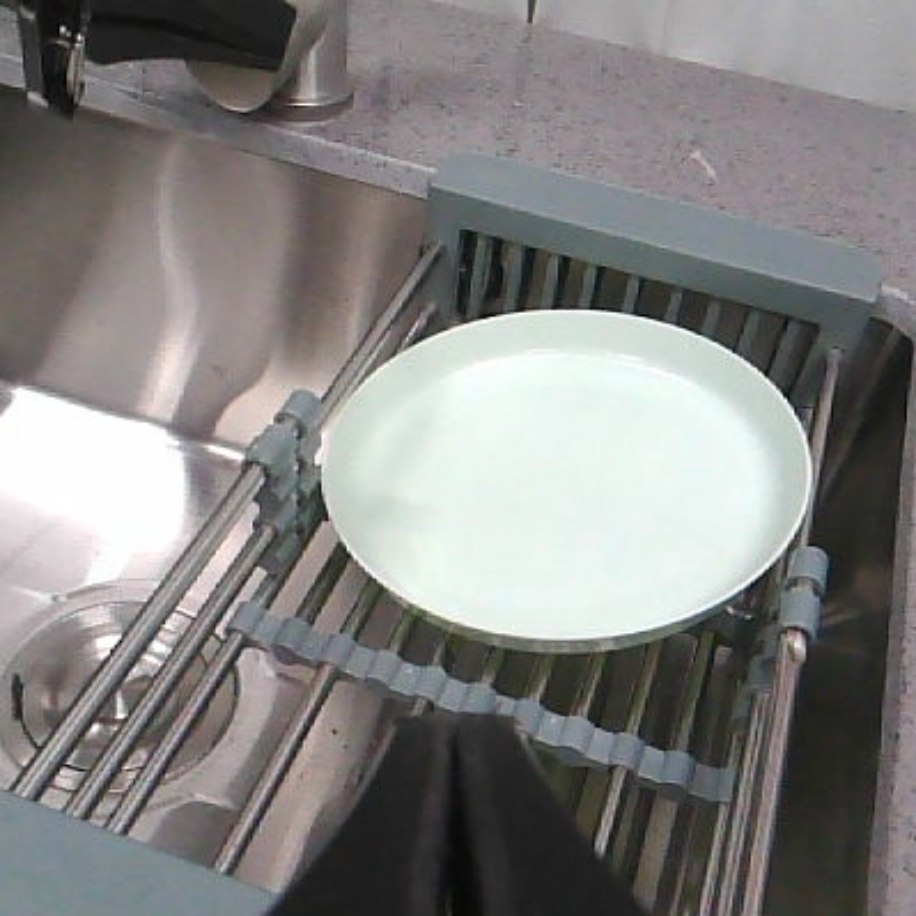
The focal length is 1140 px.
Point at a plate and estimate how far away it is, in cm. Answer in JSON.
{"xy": [559, 480], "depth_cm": 43.0}
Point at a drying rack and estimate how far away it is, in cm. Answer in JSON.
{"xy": [538, 246], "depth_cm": 47.8}
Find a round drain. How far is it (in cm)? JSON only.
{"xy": [63, 648], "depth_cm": 52.1}
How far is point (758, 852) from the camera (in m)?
0.281
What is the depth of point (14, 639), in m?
0.524
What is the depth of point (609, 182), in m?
0.496
